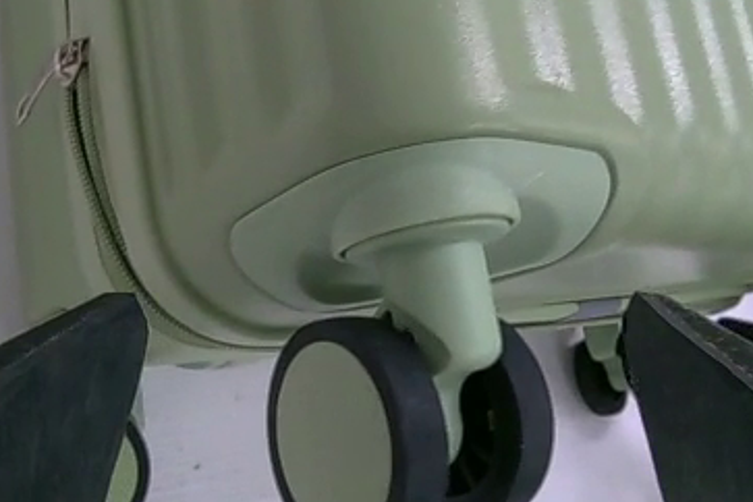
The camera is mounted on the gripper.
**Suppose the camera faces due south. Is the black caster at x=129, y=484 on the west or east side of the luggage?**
east

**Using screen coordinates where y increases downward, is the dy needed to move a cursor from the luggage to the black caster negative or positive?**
positive

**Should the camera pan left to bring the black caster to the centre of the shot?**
yes

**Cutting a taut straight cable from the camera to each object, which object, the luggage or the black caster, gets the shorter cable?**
the luggage

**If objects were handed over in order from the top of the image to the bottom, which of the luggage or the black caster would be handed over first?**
the luggage

